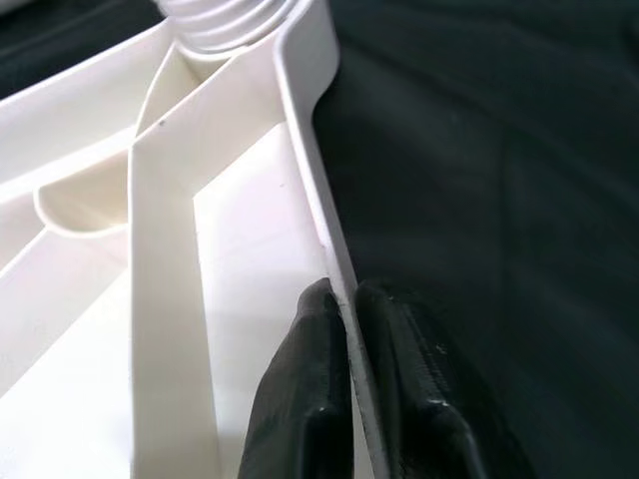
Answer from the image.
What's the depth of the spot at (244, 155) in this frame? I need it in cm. Depth: 16.6cm.
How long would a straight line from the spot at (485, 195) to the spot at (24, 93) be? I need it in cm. 21.0cm or so.
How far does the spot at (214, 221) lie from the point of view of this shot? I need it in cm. It's 16.1cm away.
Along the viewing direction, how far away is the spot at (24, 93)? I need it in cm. The depth is 18.8cm.
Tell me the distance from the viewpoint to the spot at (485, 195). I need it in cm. The camera is 13.1cm from the spot at (485, 195).
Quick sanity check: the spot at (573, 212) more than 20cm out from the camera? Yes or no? No
